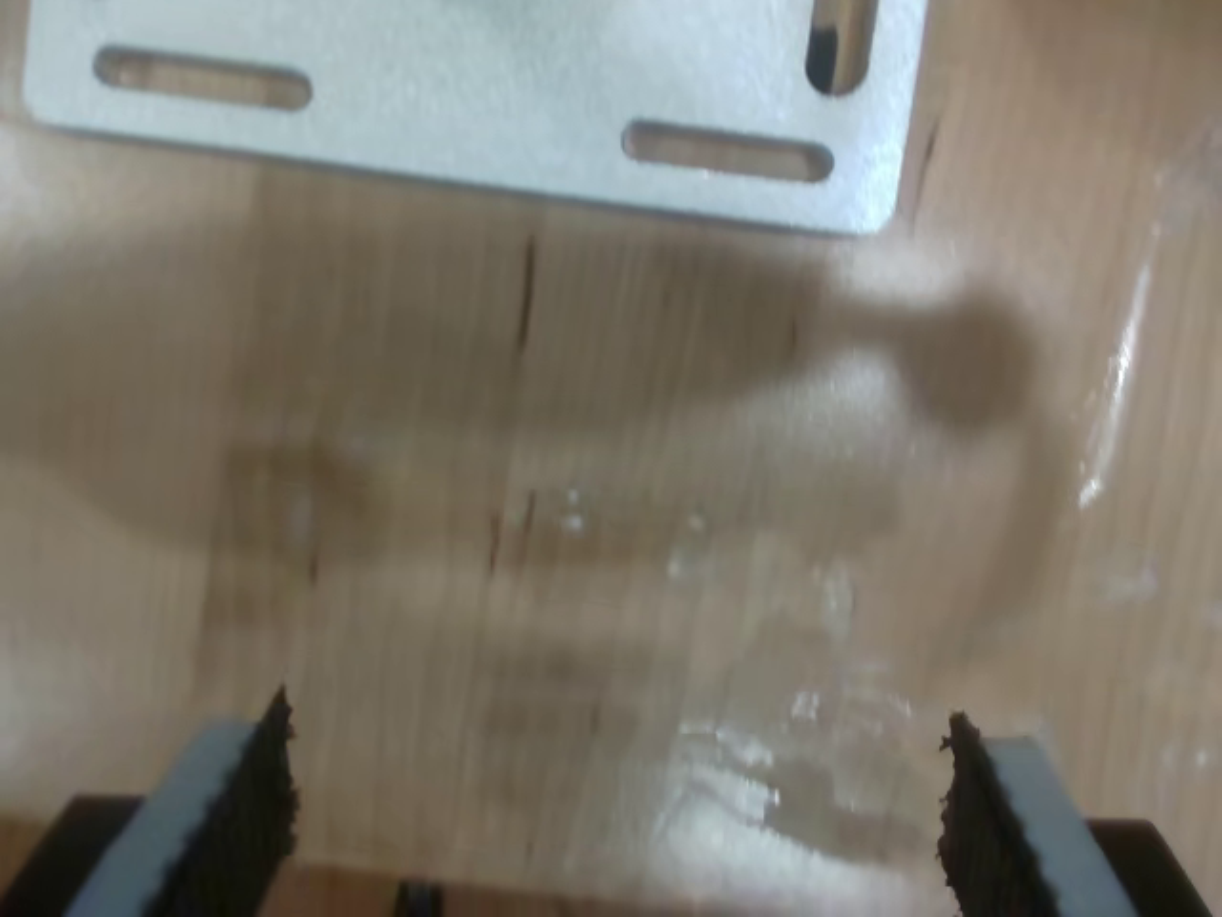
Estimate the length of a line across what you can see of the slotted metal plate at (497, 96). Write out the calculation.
Physical span ≈ 12.0 cm
Opposite edges: (33, 117), (909, 117)
Apparent span = 909 - 33 = 876 px
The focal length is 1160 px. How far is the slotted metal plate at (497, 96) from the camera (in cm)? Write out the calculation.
Depth = focal length × physical span / apparent span = 1160 × 12.0 / 876 = 15.9 cm
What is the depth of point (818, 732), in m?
0.184
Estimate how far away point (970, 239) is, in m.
0.174
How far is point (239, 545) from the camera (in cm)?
17.3
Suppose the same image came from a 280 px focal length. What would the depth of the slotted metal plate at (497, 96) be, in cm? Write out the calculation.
Depth = focal length × physical span / apparent span = 280 × 12.0 / 876 = 3.8 cm
